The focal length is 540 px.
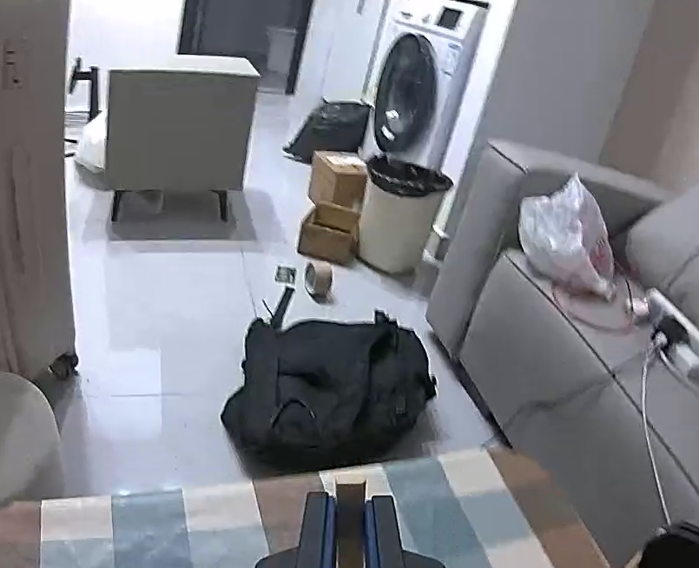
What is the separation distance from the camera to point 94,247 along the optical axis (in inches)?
54.88

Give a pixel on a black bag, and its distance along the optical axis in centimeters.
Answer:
(331,389), 97.3 centimeters

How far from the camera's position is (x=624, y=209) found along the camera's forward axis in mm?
1092

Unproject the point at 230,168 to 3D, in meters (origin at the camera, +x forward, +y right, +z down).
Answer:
(1.564, -0.352, -0.356)

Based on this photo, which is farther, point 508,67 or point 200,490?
point 508,67

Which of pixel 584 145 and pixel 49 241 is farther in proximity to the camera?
pixel 584 145

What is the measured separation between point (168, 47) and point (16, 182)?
77.52 inches

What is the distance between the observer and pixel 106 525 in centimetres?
37.0

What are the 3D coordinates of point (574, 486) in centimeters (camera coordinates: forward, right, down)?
(78.8, 37.8, 32.4)

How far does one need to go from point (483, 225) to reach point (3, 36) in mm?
936

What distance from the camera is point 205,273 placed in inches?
54.65

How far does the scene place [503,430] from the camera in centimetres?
100.5

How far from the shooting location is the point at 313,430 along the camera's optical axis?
86.2 cm

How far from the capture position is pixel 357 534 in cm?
10.5

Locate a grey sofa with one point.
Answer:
(666, 419)

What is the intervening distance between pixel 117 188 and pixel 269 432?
1.006 m

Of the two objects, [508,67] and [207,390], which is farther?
[508,67]

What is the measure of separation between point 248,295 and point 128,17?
1.719 m

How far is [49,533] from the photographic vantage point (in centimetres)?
34.7
